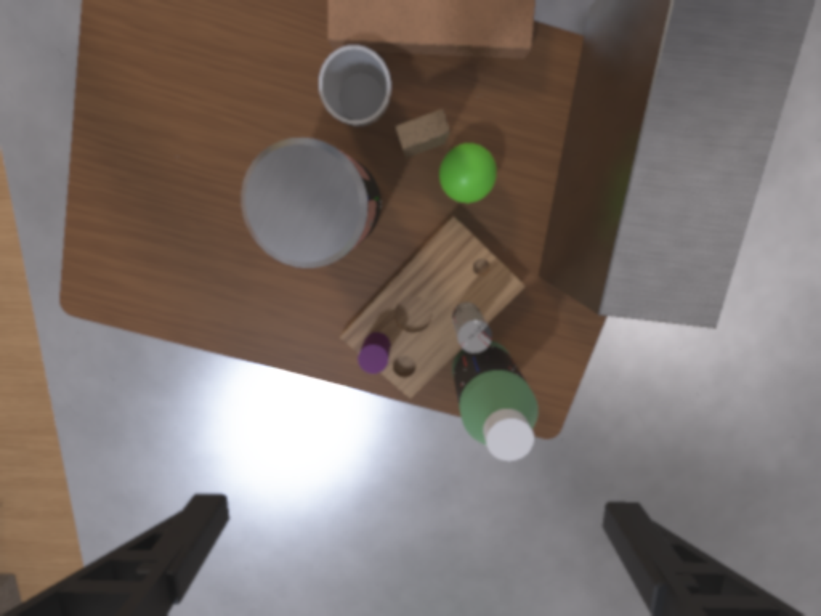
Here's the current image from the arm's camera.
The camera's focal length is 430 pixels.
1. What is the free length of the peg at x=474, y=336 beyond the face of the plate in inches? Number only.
2.2
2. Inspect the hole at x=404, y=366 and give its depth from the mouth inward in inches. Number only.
0.4
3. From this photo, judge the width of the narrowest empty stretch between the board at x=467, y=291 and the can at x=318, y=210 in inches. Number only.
1.5
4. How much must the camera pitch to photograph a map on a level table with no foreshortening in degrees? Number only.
14
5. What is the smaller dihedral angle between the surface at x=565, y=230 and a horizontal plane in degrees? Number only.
90
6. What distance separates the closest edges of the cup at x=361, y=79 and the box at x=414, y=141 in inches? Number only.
0.7
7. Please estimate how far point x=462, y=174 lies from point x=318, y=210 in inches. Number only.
4.5
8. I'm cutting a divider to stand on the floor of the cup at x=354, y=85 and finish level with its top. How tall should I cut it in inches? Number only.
1.5
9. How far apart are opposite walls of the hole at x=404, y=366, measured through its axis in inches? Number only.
0.8
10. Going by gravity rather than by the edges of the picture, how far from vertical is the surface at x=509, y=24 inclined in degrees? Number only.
90
